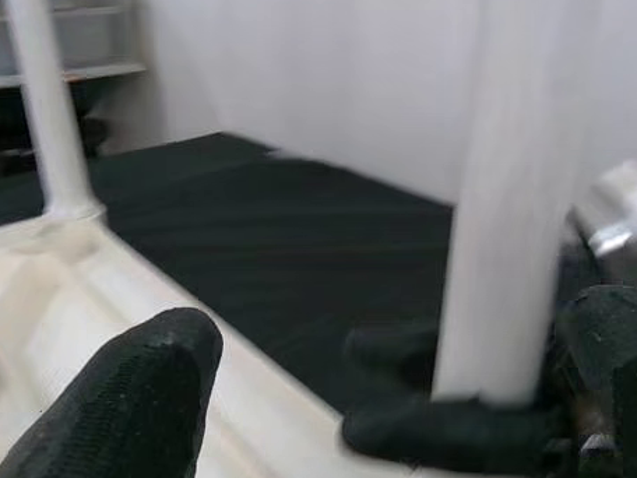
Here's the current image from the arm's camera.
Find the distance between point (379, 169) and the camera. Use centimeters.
87.0 centimeters
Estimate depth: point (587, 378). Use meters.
0.090 meters
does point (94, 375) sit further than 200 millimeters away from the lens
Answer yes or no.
No
